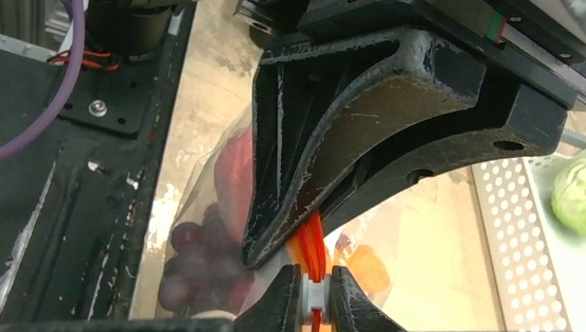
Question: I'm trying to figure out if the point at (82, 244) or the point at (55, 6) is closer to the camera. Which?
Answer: point at (82, 244)

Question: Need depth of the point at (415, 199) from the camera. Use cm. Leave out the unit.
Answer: 49.4

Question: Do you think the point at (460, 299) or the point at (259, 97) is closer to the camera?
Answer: point at (259, 97)

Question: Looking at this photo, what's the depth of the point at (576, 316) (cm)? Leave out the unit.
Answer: 50.7

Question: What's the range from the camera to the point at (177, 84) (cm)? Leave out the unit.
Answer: 43.8

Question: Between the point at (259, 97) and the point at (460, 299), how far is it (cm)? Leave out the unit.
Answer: 36.8

